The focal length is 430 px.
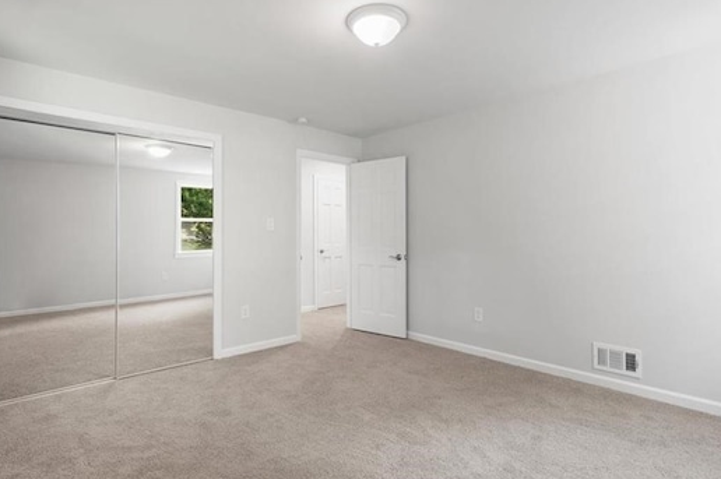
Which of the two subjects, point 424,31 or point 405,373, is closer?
point 424,31

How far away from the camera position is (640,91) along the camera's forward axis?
10.3ft

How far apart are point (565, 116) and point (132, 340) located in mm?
4048

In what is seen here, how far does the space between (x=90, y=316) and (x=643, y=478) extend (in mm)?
3758

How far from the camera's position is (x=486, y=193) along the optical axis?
4.08m

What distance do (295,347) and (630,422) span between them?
2.90 m

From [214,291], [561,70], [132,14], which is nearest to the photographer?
[132,14]

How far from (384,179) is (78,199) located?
2973 mm

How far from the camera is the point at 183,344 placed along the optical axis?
12.7 ft

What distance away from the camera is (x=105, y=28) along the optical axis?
2475 millimetres

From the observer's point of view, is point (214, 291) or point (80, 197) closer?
point (80, 197)

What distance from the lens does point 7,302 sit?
116 inches

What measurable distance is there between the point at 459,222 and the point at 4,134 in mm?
3760

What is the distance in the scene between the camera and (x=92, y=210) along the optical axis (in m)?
3.36

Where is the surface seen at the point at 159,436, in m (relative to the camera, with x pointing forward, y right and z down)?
(2.49, -1.16, 1.14)

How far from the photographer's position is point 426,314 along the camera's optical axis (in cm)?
465

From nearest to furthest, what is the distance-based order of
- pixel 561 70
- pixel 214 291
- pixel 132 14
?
pixel 132 14
pixel 561 70
pixel 214 291

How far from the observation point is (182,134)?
377cm

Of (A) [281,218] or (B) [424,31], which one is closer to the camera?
(B) [424,31]

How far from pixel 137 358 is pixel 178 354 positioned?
12.9 inches

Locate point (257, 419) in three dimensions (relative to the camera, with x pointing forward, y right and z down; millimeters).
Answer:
(2716, -649, 1134)

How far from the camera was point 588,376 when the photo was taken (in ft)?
11.3

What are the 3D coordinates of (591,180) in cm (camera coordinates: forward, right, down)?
(341, 182, -46)
